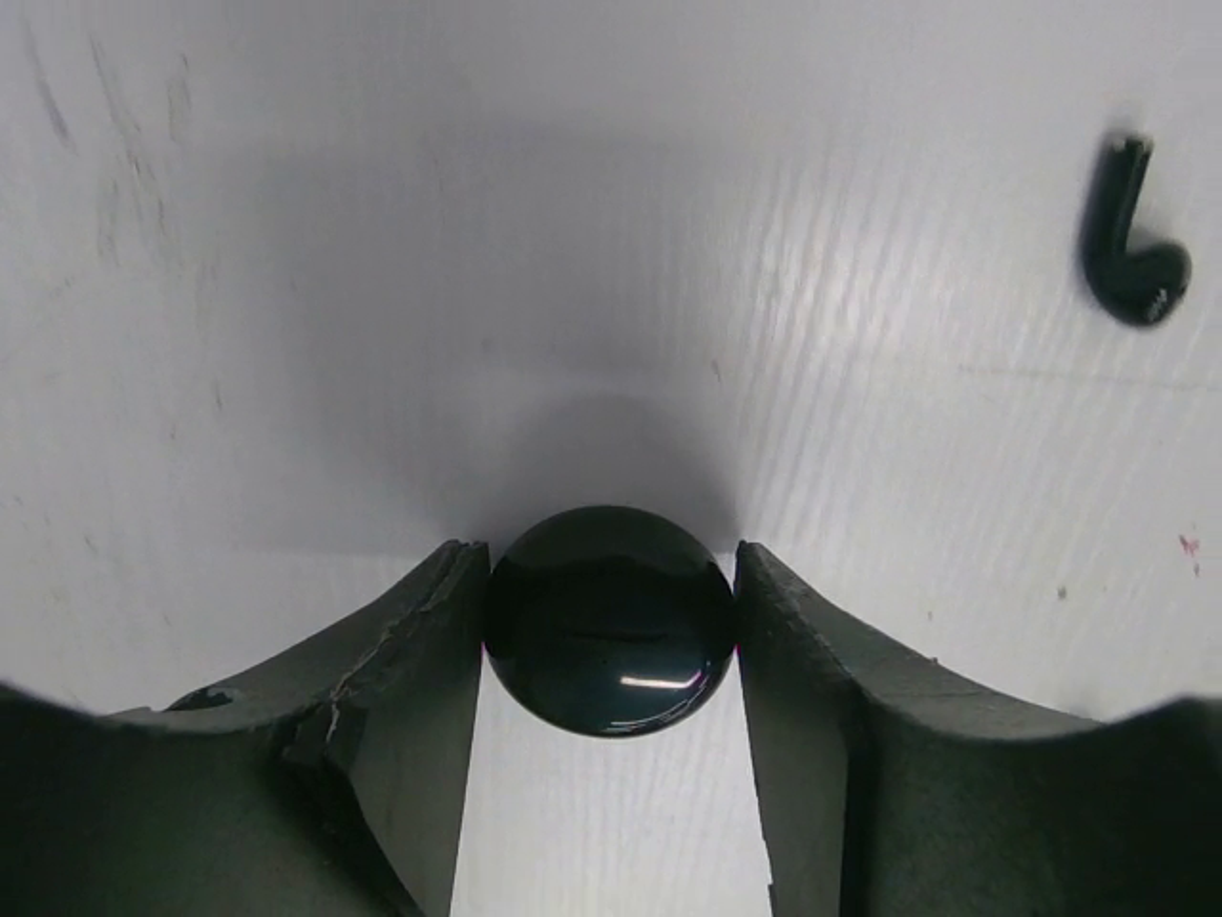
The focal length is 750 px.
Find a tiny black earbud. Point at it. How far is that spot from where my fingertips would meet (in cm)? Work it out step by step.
Where the fingertips would meet: pixel (612, 556), depth ~ 14.9 cm
Tiny black earbud: pixel (1138, 285), depth ~ 12.8 cm
Forward = object depth - fingertip depth = 12.8 - 14.9 = -2.1 cm
Right of the fingertips ~ 9.1 cm
Down from the fingertips ~ -4.9 cm
Straight-line distance = sqrt(forward**2 + right**2 + down**2) = sqrt((-2.1)**2 + 9.1**2 + (-4.9)**2) = 10.5 cm
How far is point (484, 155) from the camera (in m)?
0.12
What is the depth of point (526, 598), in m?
0.13
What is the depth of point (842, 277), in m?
0.13
